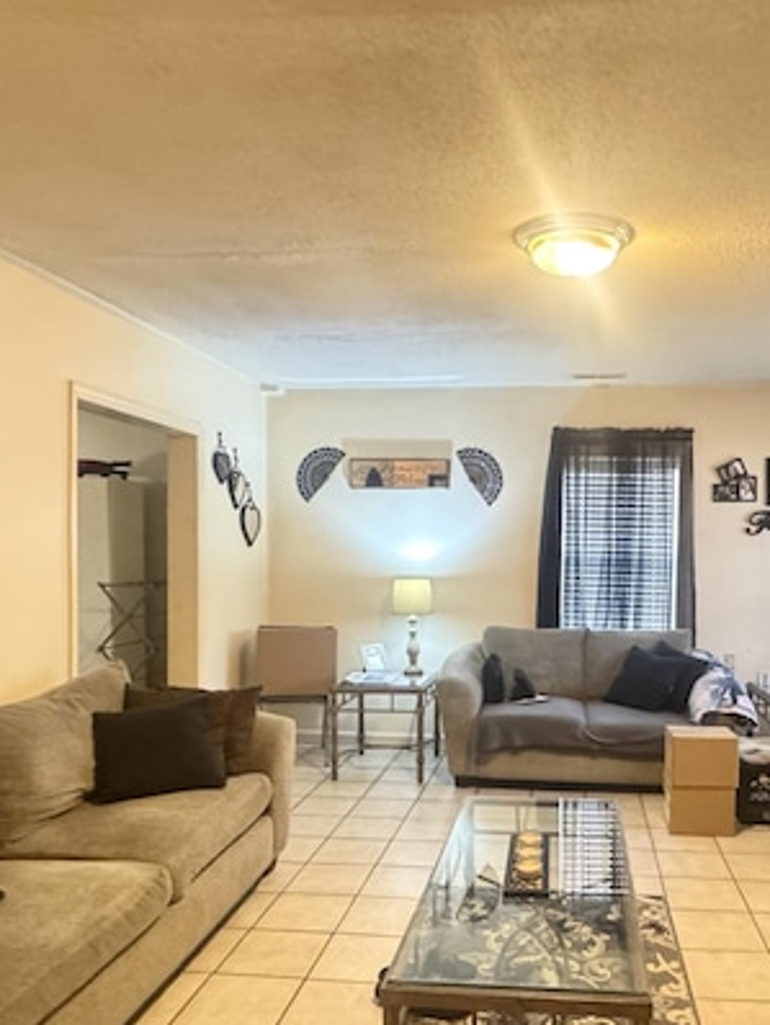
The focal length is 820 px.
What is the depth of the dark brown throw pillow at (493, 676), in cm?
493.4
